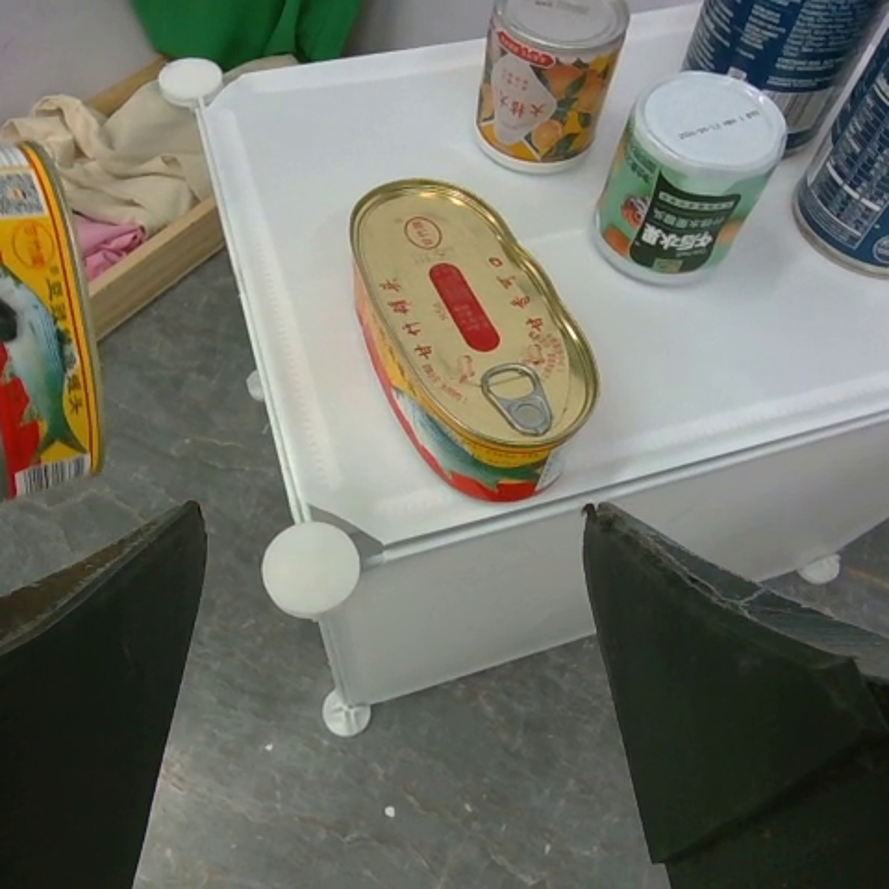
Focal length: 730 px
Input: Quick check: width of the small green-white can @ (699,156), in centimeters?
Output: That'd be about 6.3cm.
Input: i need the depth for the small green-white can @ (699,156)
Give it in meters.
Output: Roughly 0.293m.
